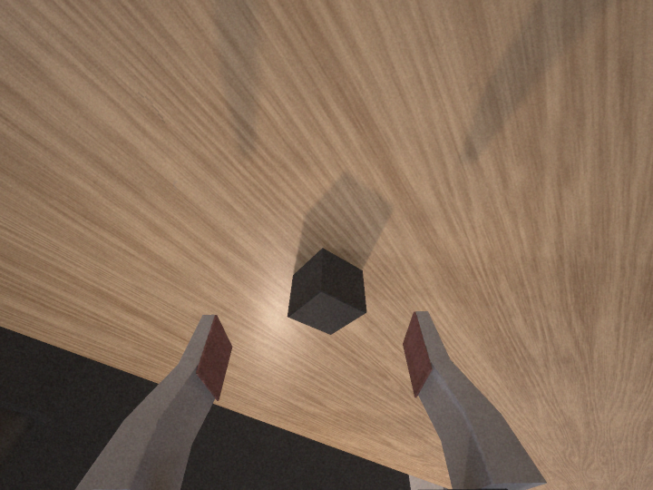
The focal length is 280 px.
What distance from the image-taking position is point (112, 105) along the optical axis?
89 mm

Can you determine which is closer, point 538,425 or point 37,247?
point 37,247

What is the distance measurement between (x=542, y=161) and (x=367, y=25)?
7.7 cm

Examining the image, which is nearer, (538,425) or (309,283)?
(309,283)

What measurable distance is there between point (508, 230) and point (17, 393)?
40.5cm

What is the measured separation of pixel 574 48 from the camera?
0.253ft

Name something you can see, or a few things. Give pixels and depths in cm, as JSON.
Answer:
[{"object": "cube", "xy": [326, 293], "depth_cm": 11.4}]

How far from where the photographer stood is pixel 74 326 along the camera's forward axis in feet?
0.608

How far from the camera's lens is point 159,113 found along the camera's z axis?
3.58 inches

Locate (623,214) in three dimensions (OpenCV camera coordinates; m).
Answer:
(0.123, -0.013, 0.115)

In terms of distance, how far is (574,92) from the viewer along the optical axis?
3.32 inches

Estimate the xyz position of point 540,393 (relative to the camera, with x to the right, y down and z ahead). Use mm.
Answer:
(195, 135, 253)

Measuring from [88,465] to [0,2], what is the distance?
0.568m

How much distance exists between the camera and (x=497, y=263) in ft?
0.448

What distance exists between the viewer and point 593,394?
252 mm

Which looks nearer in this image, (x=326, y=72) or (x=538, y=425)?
(x=326, y=72)

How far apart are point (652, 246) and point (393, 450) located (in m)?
0.433

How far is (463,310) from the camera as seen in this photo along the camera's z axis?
6.50 inches
